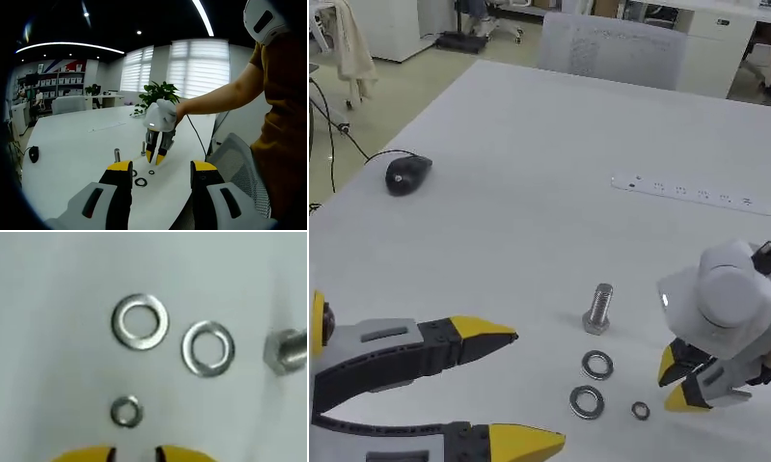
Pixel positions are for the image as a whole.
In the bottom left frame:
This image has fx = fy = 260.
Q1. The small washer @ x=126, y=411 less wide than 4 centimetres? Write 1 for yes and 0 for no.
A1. 1

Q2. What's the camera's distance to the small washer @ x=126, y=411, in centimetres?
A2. 14.6 centimetres.

